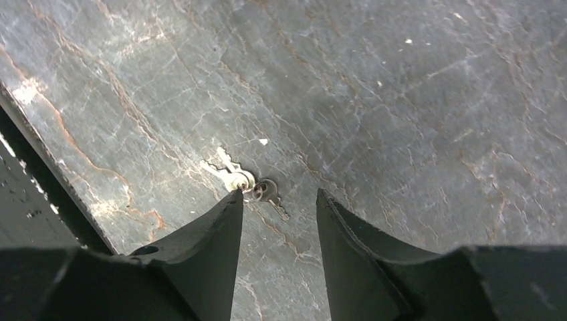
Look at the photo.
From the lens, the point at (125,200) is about 184 mm away.
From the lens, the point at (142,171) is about 177 mm away.
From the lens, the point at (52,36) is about 152 mm away.
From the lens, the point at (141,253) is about 73 mm away.
